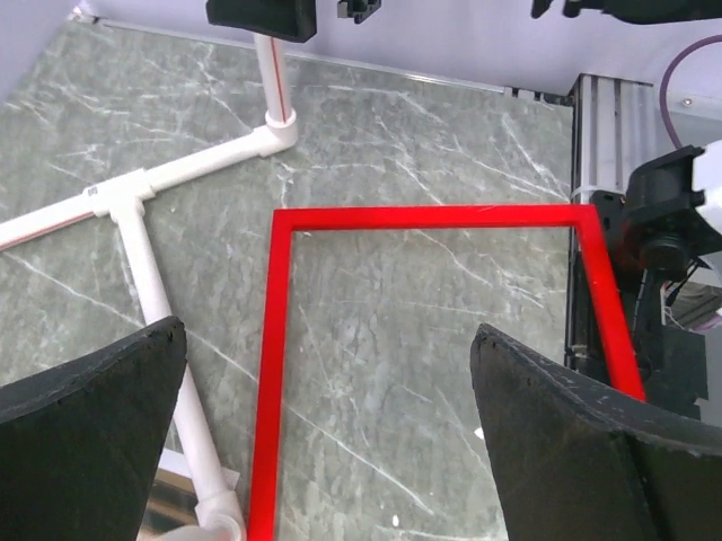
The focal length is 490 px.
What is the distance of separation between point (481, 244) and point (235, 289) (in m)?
0.265

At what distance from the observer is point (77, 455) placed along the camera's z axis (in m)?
0.088

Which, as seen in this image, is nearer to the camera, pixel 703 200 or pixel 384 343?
pixel 703 200

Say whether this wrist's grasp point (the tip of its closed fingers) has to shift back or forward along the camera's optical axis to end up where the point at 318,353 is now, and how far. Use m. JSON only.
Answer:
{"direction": "forward", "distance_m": 0.321}

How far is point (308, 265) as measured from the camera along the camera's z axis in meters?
0.511

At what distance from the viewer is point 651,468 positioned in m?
0.062

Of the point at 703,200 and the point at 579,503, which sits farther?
the point at 703,200

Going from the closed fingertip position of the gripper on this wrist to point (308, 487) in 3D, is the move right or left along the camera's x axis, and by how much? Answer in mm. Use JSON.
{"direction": "left", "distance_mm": 35}

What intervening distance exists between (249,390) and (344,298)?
0.129 metres

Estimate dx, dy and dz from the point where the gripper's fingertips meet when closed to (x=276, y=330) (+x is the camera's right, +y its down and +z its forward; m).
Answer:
(-0.069, 0.038, 0.306)

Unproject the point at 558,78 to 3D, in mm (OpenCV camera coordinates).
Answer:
(266, -259, 662)

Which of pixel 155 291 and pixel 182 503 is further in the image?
pixel 155 291

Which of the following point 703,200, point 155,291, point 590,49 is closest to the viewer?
point 703,200

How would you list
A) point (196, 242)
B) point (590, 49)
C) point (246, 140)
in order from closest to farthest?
point (196, 242)
point (246, 140)
point (590, 49)

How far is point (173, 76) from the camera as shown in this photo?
0.627 meters

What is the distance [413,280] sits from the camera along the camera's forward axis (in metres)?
0.509

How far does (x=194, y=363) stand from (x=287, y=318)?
0.098m

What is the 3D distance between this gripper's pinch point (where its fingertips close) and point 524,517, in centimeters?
7.2

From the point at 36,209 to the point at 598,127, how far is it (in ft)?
2.201

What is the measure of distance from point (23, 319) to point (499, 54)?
2.110 feet

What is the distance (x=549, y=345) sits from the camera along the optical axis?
0.482 metres

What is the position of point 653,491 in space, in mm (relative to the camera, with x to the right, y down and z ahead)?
(37, 28, 62)

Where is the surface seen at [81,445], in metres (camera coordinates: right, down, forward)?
(-0.053, 0.033, 0.089)

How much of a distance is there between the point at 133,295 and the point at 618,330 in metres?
0.480

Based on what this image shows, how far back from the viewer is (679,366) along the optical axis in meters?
0.474

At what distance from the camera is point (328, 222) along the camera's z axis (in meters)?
0.521

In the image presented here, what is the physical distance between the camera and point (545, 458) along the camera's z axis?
9.4cm
